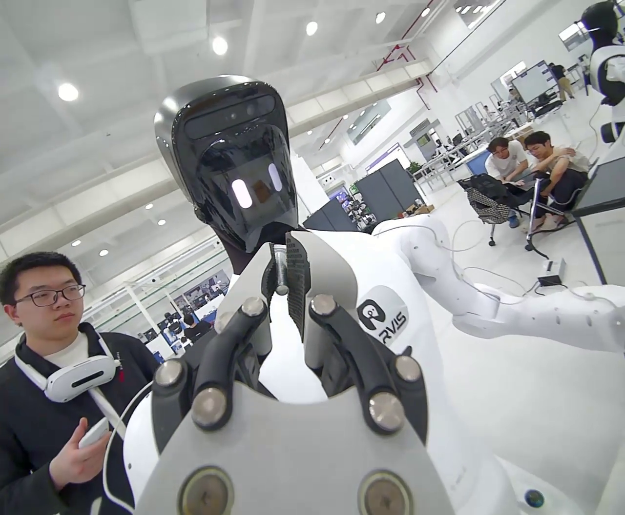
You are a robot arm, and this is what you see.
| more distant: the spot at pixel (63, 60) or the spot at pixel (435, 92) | spot at pixel (435, 92) |
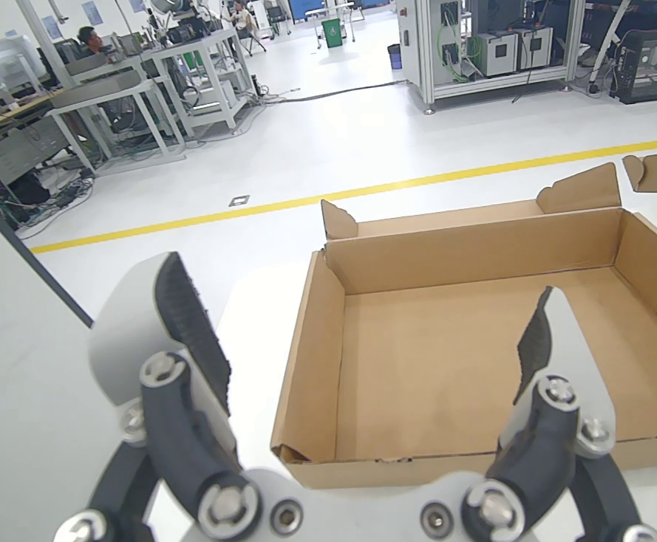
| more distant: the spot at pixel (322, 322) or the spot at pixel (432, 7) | spot at pixel (432, 7) |
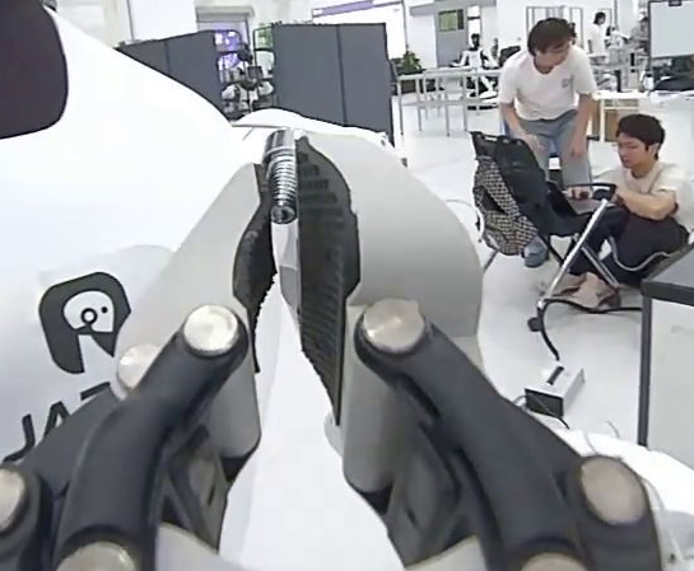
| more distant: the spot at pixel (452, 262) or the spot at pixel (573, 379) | spot at pixel (573, 379) |
